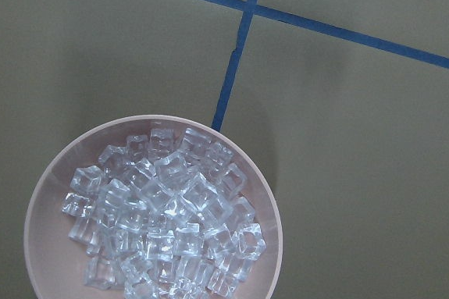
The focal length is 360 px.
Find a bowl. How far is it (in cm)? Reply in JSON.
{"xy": [56, 259], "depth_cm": 31.5}
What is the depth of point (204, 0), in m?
0.368
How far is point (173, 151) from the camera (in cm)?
32.4
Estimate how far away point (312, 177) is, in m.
0.375
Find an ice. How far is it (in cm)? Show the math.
Pixel: (252, 244)
Edge pixels: (250, 224), (253, 259)
Apparent size = sqrt((253 - 250)^2 + (259 - 224)^2) = 35 px
True size: about 3.0 cm
Distance from the camera = focal length * true size / apparent size = 360 * 3.0 / 35 = 30.9 cm
